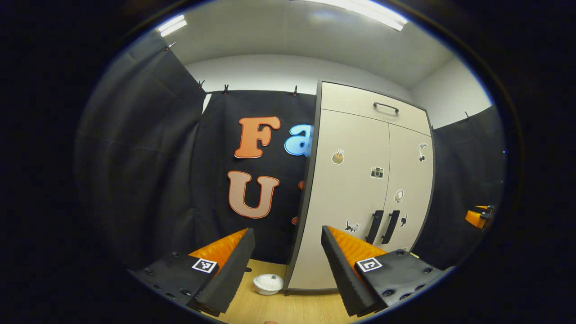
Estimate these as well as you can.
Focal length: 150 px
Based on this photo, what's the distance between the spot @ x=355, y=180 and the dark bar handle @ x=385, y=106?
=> about 29.8 cm
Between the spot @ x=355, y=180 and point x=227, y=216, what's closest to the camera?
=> the spot @ x=355, y=180
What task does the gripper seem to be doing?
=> The open gripper is facing a closed cabinet, perhaps to open it, but the exact task isn't clear.
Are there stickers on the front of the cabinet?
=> Yes, several small stickers are on the cabinet's front.
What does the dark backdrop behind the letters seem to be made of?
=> Black fabric
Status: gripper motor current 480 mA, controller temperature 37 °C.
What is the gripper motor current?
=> 480 mA
